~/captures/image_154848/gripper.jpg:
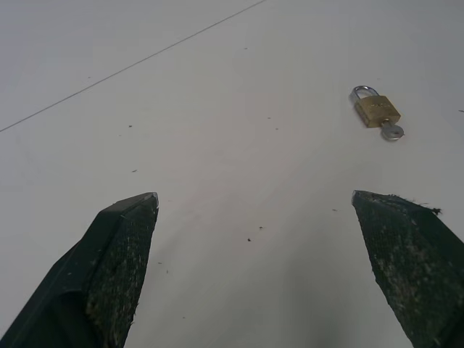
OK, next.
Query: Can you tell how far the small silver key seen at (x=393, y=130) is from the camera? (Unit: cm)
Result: 19 cm
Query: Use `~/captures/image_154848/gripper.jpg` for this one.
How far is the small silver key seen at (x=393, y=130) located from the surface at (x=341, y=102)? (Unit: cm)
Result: 4 cm
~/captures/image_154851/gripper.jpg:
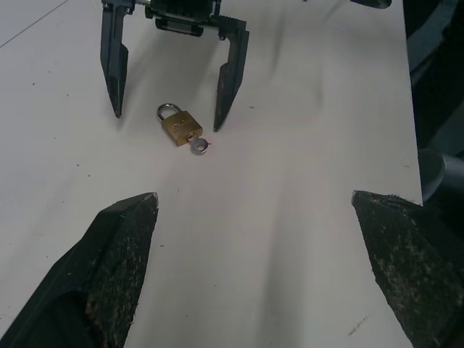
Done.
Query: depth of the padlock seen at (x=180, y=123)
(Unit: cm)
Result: 21 cm
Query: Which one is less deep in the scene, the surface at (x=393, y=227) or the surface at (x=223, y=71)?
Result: the surface at (x=393, y=227)
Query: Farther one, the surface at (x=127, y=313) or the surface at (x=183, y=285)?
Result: the surface at (x=183, y=285)
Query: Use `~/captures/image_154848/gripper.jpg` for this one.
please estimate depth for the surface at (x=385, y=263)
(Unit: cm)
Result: 8 cm
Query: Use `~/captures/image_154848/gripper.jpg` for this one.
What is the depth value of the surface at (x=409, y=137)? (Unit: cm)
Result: 19 cm
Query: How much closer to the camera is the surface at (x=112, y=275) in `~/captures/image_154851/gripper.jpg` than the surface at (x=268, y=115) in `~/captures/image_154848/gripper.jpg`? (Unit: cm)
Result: 14 cm
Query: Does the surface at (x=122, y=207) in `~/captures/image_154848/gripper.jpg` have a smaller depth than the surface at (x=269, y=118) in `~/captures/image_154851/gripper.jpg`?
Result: yes
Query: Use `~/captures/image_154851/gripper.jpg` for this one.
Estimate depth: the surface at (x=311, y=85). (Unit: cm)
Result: 26 cm
